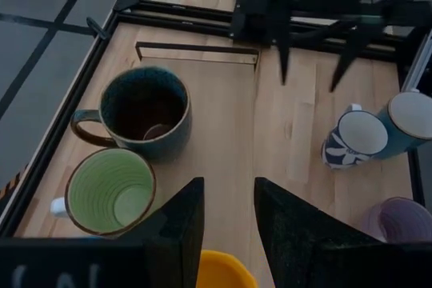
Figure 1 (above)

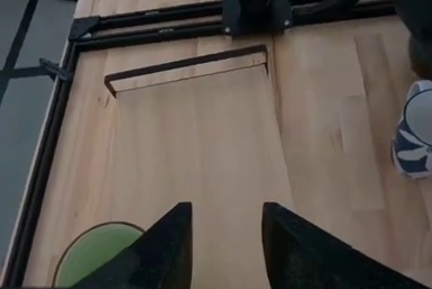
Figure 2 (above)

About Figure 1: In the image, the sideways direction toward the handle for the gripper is left.
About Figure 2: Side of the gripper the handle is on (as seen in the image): right
